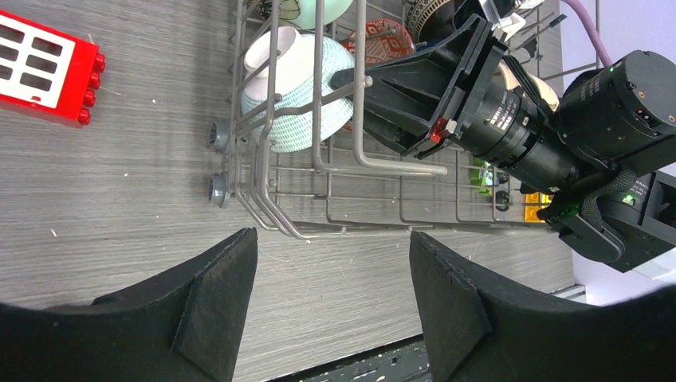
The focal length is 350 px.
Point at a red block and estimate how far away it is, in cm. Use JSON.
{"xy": [53, 64], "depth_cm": 25.4}
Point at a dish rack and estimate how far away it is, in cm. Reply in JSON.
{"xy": [304, 191], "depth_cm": 40.0}
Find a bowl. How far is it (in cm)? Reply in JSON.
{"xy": [289, 135], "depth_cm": 26.3}
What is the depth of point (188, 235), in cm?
33.0
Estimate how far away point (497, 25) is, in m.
0.28
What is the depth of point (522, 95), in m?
0.26
